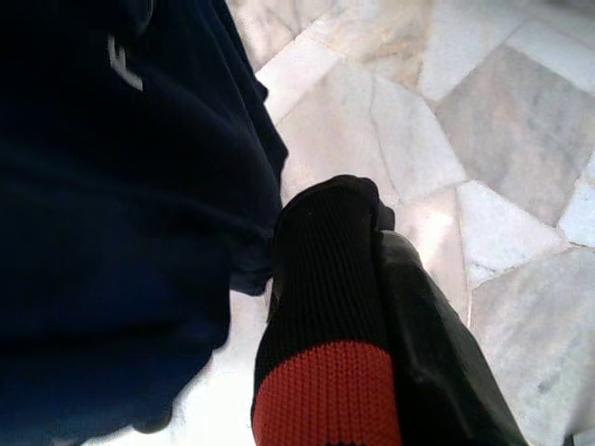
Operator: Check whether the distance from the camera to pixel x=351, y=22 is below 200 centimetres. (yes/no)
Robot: Yes
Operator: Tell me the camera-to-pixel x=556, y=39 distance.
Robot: 76.6 centimetres
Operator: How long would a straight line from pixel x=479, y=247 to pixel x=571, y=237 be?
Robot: 15.4 centimetres
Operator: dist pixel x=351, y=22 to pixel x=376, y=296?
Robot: 86.8 centimetres
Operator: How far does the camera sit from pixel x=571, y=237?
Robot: 64.0 centimetres
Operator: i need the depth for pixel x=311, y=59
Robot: 79.3 centimetres
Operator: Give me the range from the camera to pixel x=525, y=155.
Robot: 69.3 centimetres
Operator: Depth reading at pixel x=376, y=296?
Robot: 6.3 centimetres
